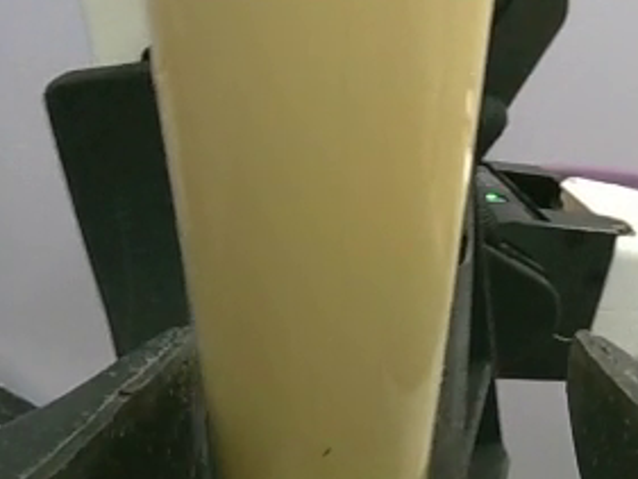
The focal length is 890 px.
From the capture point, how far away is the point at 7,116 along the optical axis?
26.17 inches

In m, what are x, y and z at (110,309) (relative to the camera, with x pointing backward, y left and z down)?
(-0.168, 0.038, 0.013)

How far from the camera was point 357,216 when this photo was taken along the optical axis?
87mm

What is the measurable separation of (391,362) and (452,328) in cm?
5.3

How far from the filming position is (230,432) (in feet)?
0.378

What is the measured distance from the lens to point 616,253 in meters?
0.283

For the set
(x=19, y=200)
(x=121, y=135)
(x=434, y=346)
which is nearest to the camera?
(x=434, y=346)

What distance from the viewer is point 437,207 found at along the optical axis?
0.092 meters

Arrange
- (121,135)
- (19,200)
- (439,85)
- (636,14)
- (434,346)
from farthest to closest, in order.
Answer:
(19,200) > (636,14) > (121,135) > (434,346) > (439,85)

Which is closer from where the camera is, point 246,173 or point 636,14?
point 246,173

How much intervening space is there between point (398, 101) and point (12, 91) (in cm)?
63.0

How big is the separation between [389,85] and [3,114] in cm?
63.6

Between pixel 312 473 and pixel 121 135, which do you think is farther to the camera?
pixel 121 135

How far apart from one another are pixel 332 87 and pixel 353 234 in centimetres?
1.7

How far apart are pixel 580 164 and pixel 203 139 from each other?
0.573 m

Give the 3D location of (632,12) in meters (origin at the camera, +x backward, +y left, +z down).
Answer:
(-0.587, -0.213, -0.154)

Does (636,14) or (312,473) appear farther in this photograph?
(636,14)

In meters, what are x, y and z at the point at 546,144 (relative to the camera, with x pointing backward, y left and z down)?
(-0.620, -0.161, -0.068)

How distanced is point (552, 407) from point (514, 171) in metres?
0.408

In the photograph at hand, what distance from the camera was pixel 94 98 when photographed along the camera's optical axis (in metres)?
0.163

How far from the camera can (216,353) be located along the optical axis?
4.13 inches

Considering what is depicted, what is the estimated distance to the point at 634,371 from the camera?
0.389ft

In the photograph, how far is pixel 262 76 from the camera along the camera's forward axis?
0.252ft
